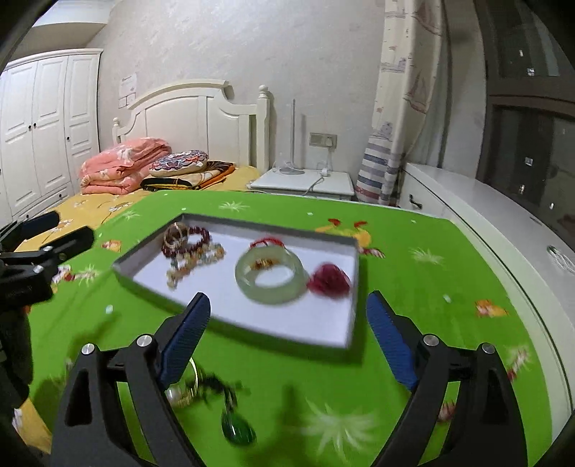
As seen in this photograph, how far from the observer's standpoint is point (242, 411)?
12.8cm

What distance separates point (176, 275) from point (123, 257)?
8.6 centimetres

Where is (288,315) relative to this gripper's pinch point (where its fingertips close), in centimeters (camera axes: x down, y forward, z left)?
(4.2, 8.5, 0.2)

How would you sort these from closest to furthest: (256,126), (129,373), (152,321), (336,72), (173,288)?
(129,373) → (152,321) → (173,288) → (336,72) → (256,126)

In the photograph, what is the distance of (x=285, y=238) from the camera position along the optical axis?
317mm

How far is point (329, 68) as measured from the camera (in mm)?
1036

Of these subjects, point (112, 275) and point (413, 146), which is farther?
point (413, 146)

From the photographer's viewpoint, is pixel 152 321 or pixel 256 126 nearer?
pixel 152 321

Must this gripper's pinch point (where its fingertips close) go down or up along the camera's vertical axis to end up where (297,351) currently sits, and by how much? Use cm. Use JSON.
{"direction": "down", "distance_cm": 5.9}

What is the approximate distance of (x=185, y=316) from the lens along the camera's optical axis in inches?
3.26

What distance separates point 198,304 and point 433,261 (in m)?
0.33

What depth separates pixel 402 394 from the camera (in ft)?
0.44

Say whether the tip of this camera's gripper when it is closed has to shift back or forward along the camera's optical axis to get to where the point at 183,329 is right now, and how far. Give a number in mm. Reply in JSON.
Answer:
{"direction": "back", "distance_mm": 53}

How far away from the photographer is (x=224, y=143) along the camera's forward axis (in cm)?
137.5

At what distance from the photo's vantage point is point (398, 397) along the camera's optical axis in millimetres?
132

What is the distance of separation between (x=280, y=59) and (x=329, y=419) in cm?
155.9

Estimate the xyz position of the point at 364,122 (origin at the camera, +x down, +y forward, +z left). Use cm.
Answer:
(-70.4, 117.2, -45.8)

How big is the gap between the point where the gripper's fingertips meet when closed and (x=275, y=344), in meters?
0.07

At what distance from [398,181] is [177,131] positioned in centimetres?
150.9

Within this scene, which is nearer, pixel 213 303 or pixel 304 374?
pixel 304 374

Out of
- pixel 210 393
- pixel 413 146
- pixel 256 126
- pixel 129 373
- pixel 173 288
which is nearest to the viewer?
pixel 129 373

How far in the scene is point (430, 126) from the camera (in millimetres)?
687

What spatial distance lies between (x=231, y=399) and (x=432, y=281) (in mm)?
278

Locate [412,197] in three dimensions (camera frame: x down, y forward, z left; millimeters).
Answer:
(-149, 717, -453)

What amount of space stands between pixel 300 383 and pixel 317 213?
32.5cm

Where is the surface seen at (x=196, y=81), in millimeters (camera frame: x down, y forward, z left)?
(-1078, 1148, 643)

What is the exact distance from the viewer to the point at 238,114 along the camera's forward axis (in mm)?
1258
